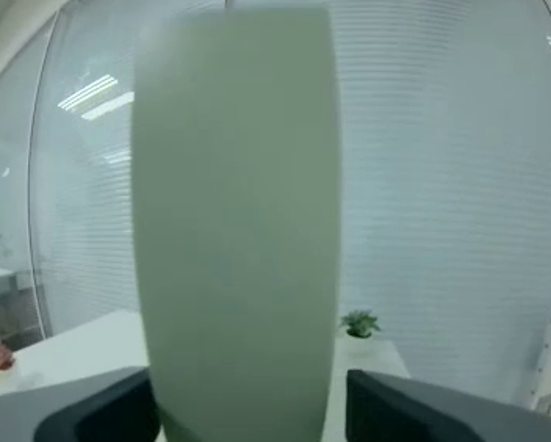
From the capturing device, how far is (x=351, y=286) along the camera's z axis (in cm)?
51.8

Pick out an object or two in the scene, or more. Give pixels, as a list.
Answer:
- slab (234, 259)

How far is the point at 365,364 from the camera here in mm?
366

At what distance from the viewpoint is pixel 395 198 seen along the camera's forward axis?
0.504 m

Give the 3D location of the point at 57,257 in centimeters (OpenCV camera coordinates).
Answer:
(-91.7, 13.1, 74.8)

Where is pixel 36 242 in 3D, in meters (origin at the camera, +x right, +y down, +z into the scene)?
(-1.113, 0.065, 0.788)

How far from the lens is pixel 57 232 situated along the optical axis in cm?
74.5

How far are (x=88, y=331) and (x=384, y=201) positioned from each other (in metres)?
0.748

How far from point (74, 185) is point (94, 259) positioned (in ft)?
0.995

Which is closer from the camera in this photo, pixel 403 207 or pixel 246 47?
pixel 246 47

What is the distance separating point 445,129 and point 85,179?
109.2 centimetres

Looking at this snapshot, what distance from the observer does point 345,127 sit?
526 mm

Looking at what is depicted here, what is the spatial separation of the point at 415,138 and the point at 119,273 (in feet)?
2.981

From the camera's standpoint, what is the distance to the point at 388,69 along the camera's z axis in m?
0.507

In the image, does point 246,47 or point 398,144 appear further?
point 398,144

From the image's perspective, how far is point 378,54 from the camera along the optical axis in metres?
0.512

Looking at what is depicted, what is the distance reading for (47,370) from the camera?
24.0cm
